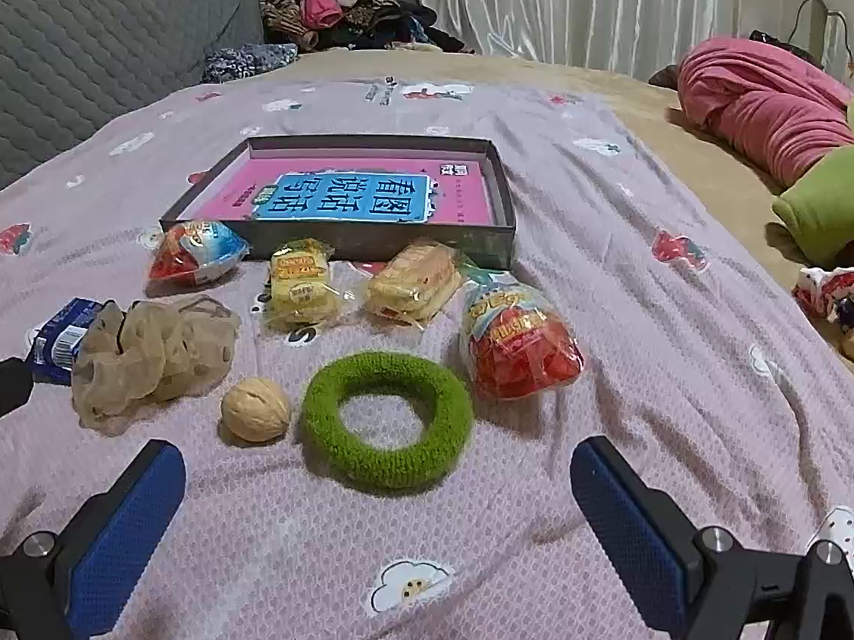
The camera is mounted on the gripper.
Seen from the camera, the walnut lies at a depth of 21 cm.
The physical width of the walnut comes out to 3 cm.
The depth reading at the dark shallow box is 36 cm.
